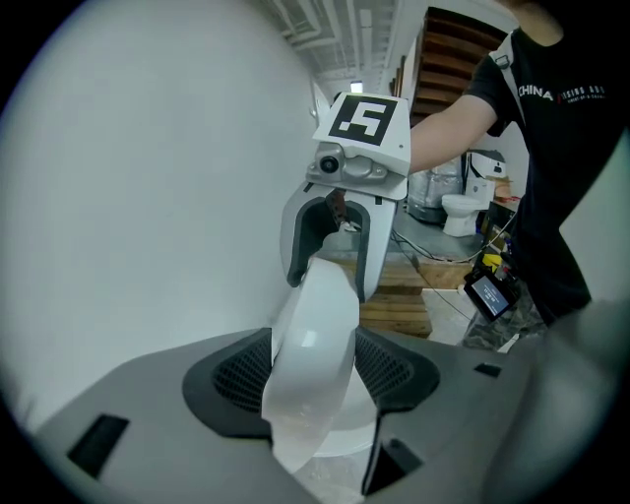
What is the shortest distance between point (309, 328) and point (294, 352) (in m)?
0.02

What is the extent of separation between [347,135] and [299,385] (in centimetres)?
18.3

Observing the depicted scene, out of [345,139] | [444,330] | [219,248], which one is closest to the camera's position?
[345,139]

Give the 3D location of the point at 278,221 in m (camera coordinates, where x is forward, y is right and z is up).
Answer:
(0.913, -0.234, 0.203)

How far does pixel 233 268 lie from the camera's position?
1.921 ft

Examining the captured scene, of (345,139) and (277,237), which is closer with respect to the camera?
(345,139)

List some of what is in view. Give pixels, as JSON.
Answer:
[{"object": "white plastic toilet lid", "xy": [315, 300]}]

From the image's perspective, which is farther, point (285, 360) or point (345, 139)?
point (345, 139)

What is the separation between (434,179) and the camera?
152.5cm

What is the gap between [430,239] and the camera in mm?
1444

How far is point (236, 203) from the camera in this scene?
0.58 m

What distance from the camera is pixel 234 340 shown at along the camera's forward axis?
0.224 ft

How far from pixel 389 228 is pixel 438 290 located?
1639mm

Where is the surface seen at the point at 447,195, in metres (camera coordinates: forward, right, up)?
(1.398, 1.625, 0.721)

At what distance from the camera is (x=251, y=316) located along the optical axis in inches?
26.94

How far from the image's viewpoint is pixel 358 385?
406 millimetres

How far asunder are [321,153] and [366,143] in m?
0.04

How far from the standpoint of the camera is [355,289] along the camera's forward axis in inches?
4.62
